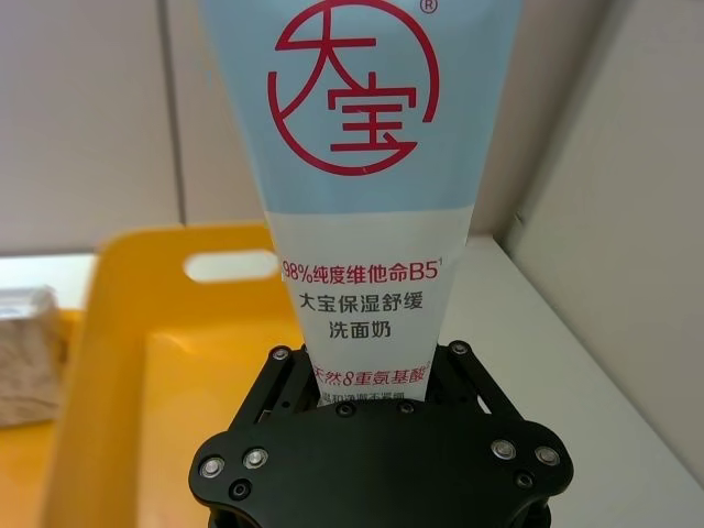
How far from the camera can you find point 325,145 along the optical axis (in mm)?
81

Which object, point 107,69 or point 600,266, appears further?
point 600,266

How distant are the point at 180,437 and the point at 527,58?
1.453 ft

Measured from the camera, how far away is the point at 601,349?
1.464ft

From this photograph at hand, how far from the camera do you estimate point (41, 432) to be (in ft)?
0.962

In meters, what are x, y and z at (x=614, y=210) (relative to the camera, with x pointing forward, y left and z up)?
(0.425, -0.258, 0.053)

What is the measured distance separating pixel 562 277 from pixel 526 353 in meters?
0.118

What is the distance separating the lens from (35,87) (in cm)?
32.1

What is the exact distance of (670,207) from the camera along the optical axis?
1.215 feet

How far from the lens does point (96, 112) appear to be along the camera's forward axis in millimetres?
344

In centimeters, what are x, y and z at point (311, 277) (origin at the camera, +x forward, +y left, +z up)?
(9.8, 1.0, -0.3)

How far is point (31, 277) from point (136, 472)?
22.0cm

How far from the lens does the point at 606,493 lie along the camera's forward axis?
329 mm

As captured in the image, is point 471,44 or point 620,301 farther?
point 620,301

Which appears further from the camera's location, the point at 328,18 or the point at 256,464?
the point at 256,464

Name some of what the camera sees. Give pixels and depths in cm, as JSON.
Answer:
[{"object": "pale-blue-and-white tube", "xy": [353, 165], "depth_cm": 8.3}]

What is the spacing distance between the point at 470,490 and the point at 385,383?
33mm

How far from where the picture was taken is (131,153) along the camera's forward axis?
0.372 m
